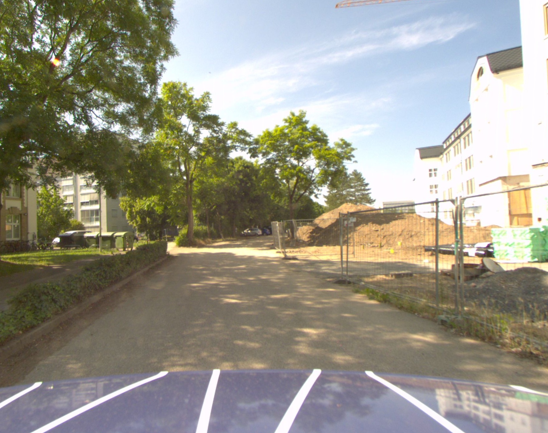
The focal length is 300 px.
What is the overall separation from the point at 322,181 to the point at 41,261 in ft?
63.9

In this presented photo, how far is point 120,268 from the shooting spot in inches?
307

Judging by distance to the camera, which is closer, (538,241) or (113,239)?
(538,241)

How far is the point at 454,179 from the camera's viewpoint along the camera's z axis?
227ft

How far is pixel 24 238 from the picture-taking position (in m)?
22.0

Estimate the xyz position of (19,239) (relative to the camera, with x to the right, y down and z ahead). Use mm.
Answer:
(-21804, 1906, 21788)

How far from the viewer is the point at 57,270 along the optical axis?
10234 mm

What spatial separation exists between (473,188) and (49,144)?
63935mm

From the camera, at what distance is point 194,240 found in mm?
25259

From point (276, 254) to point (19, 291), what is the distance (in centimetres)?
1404

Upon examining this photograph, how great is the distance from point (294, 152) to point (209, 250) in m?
10.6

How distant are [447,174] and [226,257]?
70070 millimetres

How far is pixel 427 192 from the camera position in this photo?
79585 millimetres

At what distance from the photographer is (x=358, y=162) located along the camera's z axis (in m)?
26.0

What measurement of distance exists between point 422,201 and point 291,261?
246ft

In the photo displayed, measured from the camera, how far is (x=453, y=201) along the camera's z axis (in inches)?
2766

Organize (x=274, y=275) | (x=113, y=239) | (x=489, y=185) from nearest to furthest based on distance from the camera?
(x=274, y=275), (x=113, y=239), (x=489, y=185)

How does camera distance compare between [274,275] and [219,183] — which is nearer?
[274,275]

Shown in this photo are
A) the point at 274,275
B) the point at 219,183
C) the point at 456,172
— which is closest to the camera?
the point at 274,275

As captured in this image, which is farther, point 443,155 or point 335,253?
point 443,155

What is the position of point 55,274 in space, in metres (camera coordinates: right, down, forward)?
(-7.67, 2.04, 9.13)

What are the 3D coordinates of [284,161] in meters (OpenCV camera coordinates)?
(0.60, -4.68, 26.12)

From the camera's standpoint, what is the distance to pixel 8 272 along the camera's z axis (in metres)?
9.28
